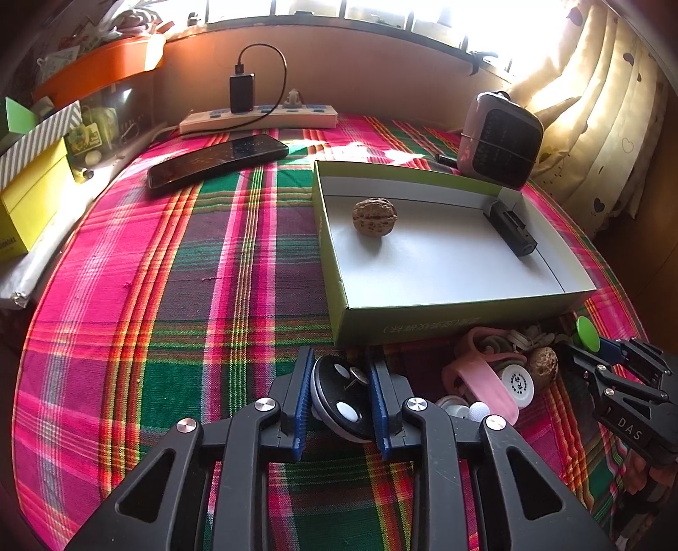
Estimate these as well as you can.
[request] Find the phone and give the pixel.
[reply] (218, 160)
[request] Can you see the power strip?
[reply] yep
